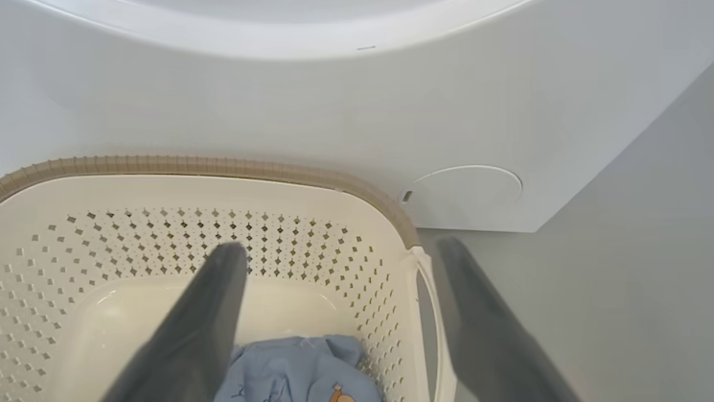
- How far apart are the basket at [171, 165] and the spot at pixel [608, 398] in real space, point to point? A rough figure will do.
- around 43 centimeters
- Who's farther from the camera here, the spot at pixel [608, 398] or the basket at [171, 165]?
- the spot at pixel [608, 398]
- Could you estimate how far the spot at pixel [147, 72] is from the camera? A rough figure will do.
- around 27 centimeters
- Give the depth of the spot at pixel [326, 380] relative to the camera. A rough figure will do.
- around 35 centimeters
- How far from the spot at pixel [182, 230] is the spot at pixel [17, 19]? A rough figure will do.
- around 18 centimeters
